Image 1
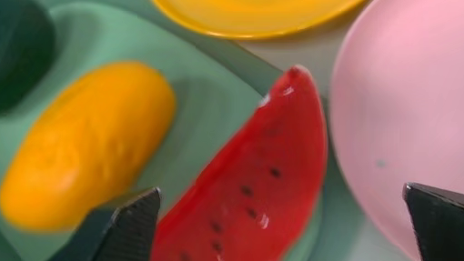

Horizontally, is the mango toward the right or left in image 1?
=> left
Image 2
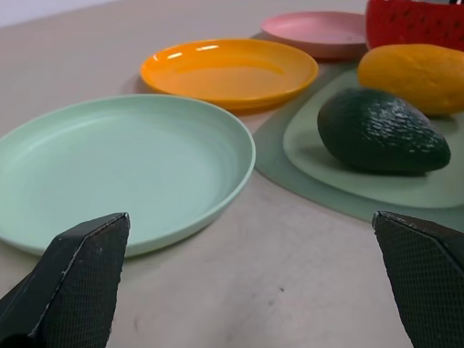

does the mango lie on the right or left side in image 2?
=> right
